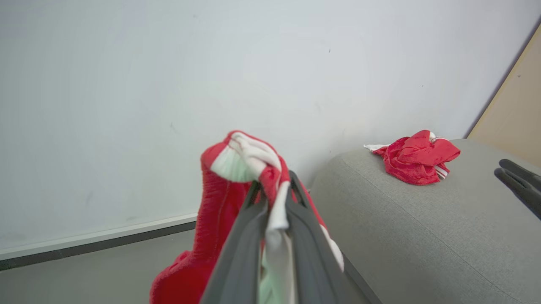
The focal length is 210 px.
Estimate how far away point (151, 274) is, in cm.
55.1
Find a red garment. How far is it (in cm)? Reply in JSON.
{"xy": [417, 153], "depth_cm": 52.0}
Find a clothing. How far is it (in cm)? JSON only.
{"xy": [241, 161], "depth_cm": 9.1}
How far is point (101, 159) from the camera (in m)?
0.459
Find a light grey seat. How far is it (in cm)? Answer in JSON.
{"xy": [438, 241], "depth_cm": 41.5}
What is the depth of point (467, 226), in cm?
42.3
